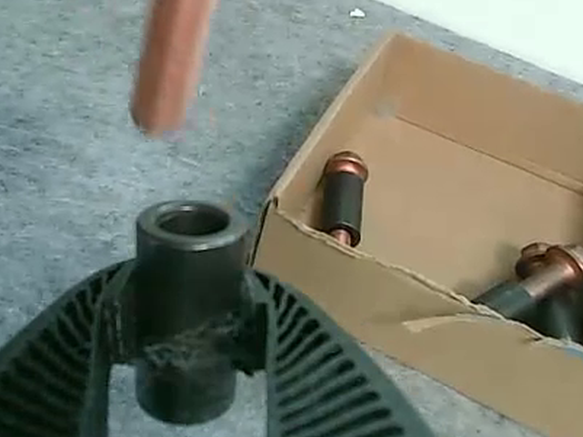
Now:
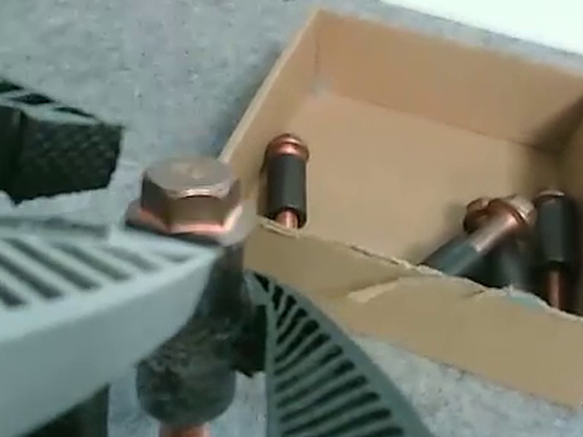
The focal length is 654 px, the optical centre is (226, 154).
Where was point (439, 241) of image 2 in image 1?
[491, 282]
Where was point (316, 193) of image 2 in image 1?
[370, 215]
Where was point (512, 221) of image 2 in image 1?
[570, 271]
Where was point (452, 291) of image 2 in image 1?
[508, 334]
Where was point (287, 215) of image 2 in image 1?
[341, 233]
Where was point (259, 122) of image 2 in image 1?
[327, 138]
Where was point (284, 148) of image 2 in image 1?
[343, 166]
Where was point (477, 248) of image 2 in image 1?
[531, 294]
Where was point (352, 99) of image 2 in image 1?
[414, 126]
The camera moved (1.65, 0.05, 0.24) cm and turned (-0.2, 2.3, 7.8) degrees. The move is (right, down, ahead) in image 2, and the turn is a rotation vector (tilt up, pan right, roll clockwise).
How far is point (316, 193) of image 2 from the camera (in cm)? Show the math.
Same point in image 1: (370, 215)
Lens distortion: small
With the camera's turn undone = (370, 215) rotated by (0.2, -2.3, -7.8) degrees = (349, 194)
Parallax in x = 349 - 316 = 33 px
Pixels from centre = 349 - 226 = 123 px
Depth = (focal length × move right - pixels from centre × move ahead) / parallax = (654 × 1.65 - 123 × 0.24) / 33 = (1079.1 - 29.52) / 33 = 1049.58 / 33 = 31.8 cm
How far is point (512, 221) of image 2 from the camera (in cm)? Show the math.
Same point in image 1: (570, 271)
Lens distortion: small
With the camera's turn undone = (570, 271) rotated by (0.2, -2.3, -7.8) degrees = (549, 221)
Parallax in x = 549 - 512 = 37 px
Pixels from centre = 549 - 226 = 323 px
Depth = (focal length × move right - pixels from centre × move ahead) / parallax = (654 × 1.65 - 323 × 0.24) / 37 = (1079.1 - 77.52) / 37 = 1001.58 / 37 = 27.1 cm
